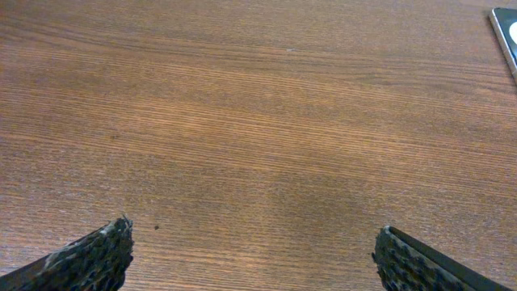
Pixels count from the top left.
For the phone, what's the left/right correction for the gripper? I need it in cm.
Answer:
27.9 cm to the right
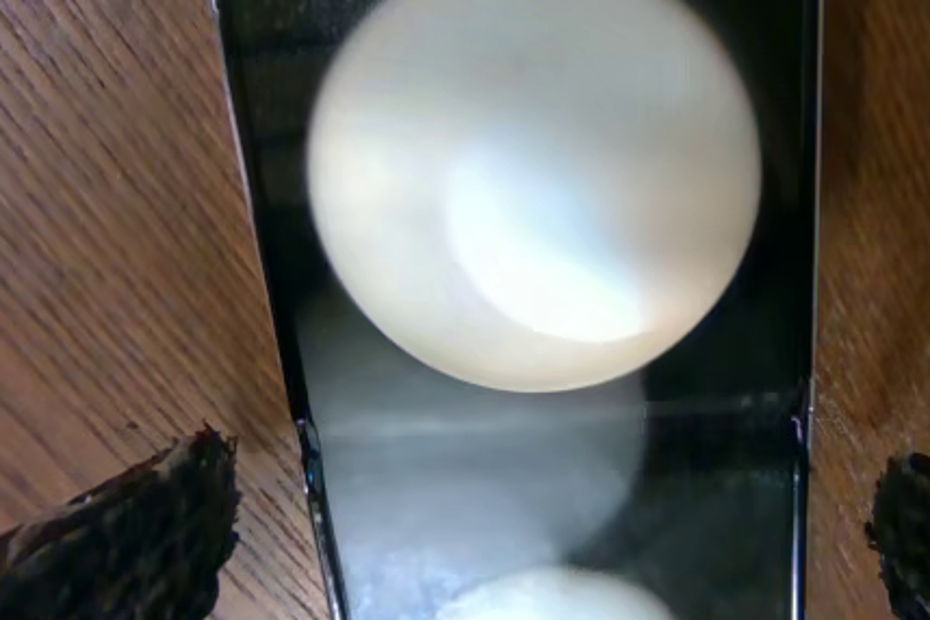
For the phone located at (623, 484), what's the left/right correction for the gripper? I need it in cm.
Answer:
0.9 cm to the right
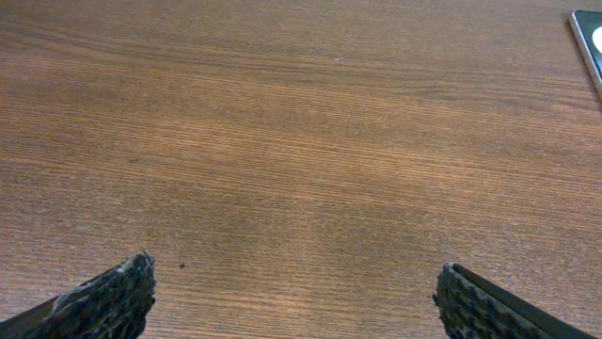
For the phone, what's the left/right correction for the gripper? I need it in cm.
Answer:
28.0 cm to the right
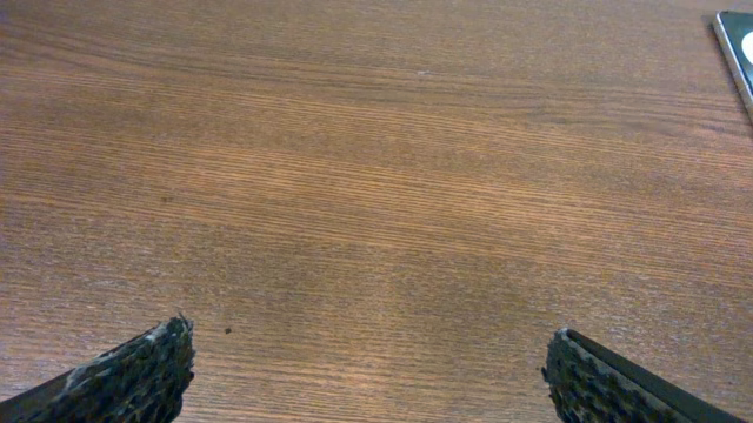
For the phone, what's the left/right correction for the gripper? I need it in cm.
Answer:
27.9 cm to the right
